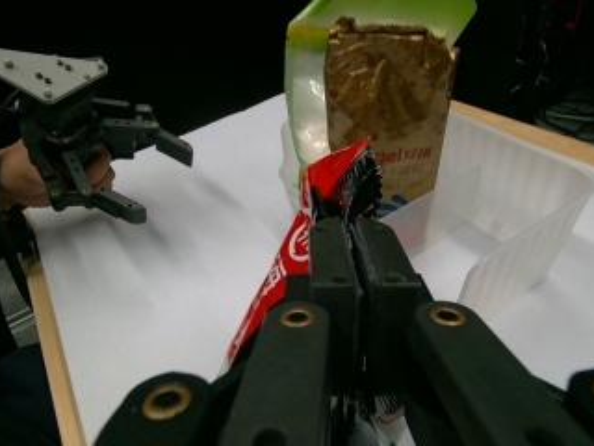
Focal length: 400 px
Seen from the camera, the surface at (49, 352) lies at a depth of 340 millimetres.
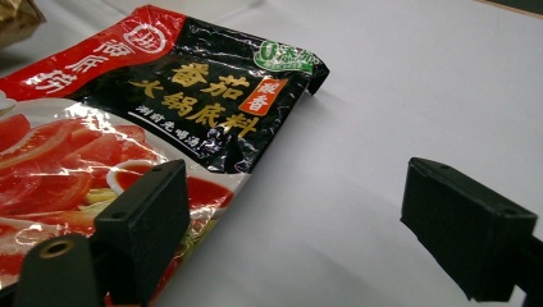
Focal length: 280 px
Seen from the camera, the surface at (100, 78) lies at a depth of 148 millimetres.
